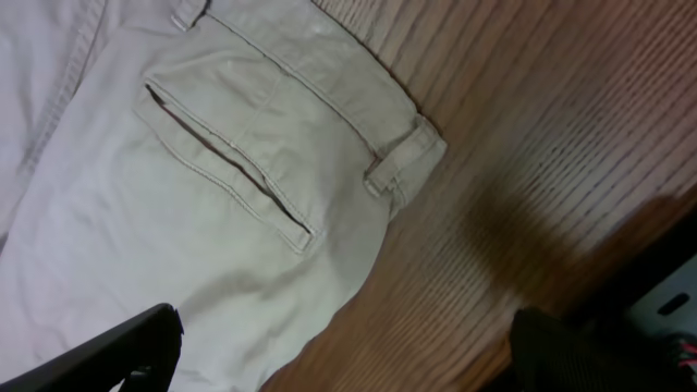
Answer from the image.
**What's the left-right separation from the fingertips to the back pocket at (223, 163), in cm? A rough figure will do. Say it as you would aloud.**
eight centimetres left

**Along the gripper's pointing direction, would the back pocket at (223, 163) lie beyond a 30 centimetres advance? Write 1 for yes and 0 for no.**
0

